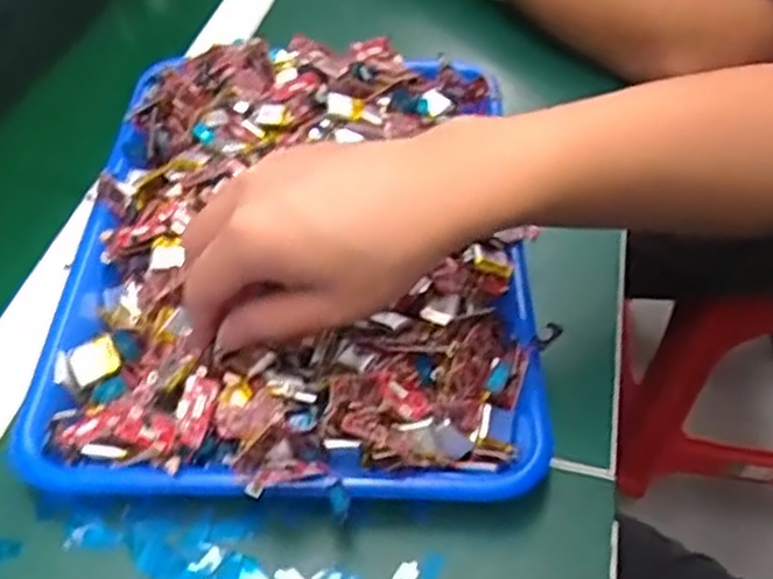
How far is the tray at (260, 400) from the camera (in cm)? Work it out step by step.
Edge pixels: (11, 431), (553, 434)
Physical span ~ 30.5 cm
Apparent span = sqrt((553 - 11)**2 + (434 - 431)**2) = 542 px
Focal length ~ 810 px
Depth = focal length * physical span / apparent span = 810 * 30.5 / 542 = 45.6 cm
